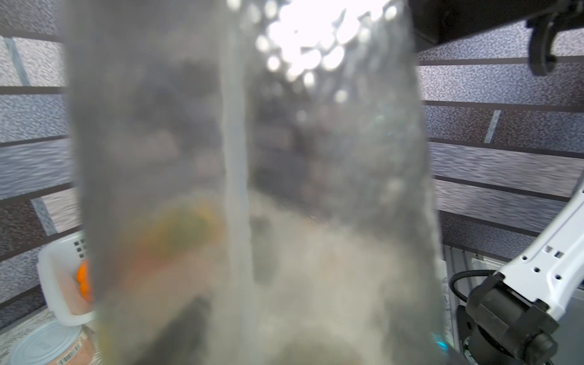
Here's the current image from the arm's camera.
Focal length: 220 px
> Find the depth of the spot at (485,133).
Approx. 505 millimeters
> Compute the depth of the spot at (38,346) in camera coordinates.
Approx. 314 millimeters
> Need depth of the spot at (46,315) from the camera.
Approx. 424 millimeters
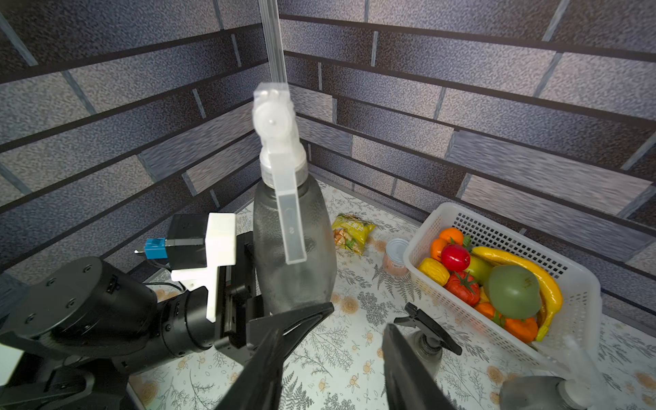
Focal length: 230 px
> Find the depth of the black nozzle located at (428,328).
Approx. 332 millimeters
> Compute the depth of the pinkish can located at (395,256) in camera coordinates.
Approx. 586 millimeters
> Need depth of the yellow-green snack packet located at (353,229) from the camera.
Approx. 669 millimeters
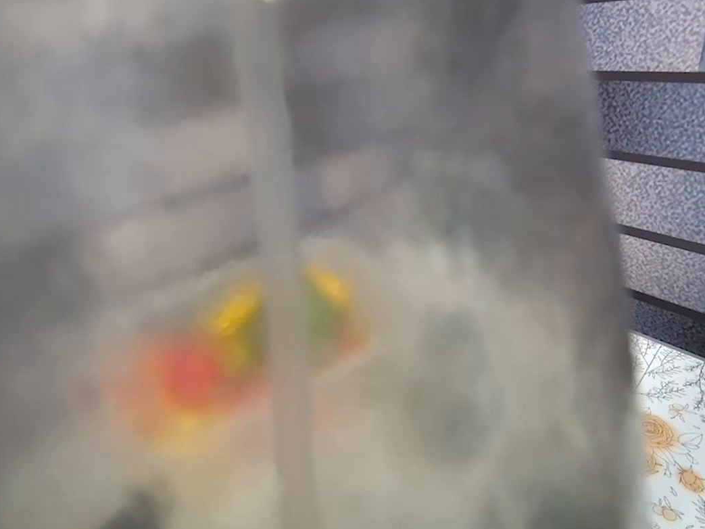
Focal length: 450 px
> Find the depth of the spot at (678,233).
Approx. 571 millimeters
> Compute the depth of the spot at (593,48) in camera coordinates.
Approx. 570 millimeters
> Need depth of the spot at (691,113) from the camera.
Approx. 516 millimeters
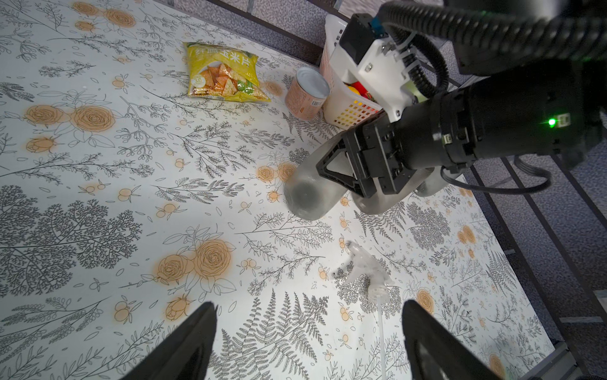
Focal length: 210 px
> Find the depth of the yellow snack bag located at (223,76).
Approx. 343 millimeters
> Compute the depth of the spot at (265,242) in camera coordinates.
Approx. 294 millimeters
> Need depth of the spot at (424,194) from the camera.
Approx. 513 millimeters
